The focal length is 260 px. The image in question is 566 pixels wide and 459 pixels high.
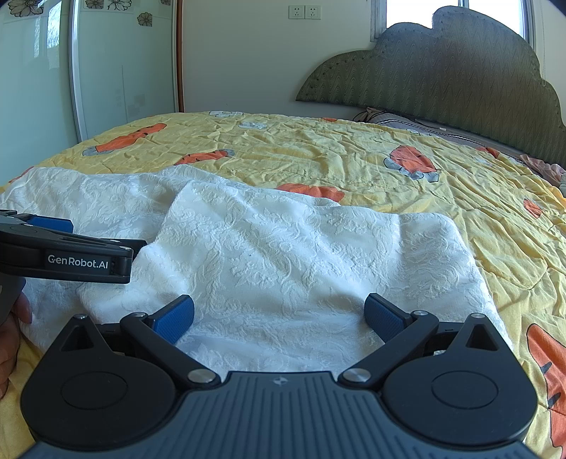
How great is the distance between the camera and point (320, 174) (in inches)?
13.47

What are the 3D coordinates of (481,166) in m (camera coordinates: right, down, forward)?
(0.461, -0.161, 0.460)

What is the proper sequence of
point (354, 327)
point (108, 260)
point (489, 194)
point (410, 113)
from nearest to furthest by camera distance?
point (108, 260), point (354, 327), point (489, 194), point (410, 113)

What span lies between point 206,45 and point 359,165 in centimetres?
147.0

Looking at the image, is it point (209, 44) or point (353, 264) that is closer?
point (353, 264)

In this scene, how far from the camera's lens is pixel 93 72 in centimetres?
74.3

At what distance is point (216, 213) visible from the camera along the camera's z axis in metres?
0.20

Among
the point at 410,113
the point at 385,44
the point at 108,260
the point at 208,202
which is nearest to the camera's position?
the point at 108,260

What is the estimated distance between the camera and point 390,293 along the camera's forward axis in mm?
157

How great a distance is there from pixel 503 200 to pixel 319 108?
48.49 inches

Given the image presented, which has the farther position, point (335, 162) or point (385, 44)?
point (385, 44)

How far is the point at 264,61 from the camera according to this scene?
4.122 feet

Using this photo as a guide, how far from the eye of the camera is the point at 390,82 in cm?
114.7

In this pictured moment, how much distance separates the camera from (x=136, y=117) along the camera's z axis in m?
1.11

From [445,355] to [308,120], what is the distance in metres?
0.71

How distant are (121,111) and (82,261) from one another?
4.213 feet

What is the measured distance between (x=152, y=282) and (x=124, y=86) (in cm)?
129.8

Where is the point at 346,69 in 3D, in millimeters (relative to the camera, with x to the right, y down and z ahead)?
(350, -890, 1167)

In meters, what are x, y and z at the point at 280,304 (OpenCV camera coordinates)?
(0.000, 0.039, 0.149)

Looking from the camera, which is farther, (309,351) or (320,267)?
(320,267)

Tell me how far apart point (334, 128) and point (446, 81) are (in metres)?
1.06

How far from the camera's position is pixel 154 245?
0.18 m

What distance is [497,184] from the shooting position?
1.235ft
